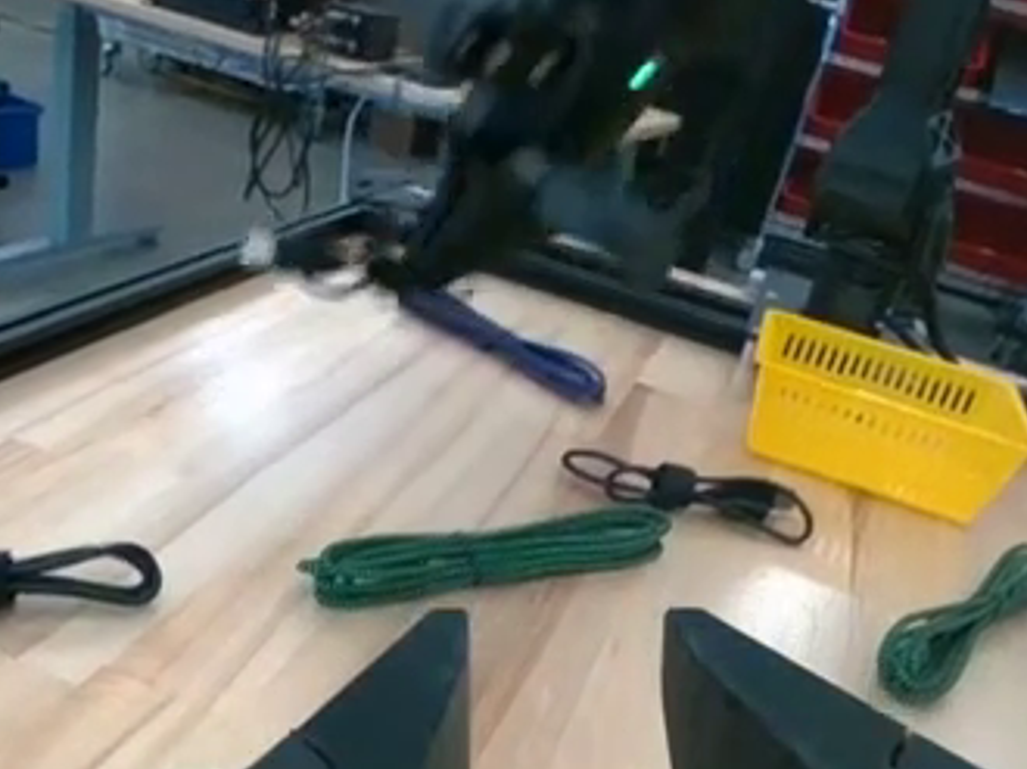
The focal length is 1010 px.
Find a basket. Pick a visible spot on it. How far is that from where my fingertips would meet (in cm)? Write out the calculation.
Where the fingertips would meet: pixel (574, 661), depth ≈ 11.0 cm
Basket: pixel (897, 424), depth ≈ 53.2 cm
Forward = object depth − fingertip depth = 53.2 − 11.0 = 42.2 cm
Right of the fingertips ≈ 21.0 cm
Down from the fingertips ≈ -5.1 cm
Total distance = √(forward² + right² + down²) = √(42.2² + 21.0² + (-5.1)²) = 47.4 cm
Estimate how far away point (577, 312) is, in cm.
72.4
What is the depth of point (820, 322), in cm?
68.7
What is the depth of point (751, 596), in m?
0.437
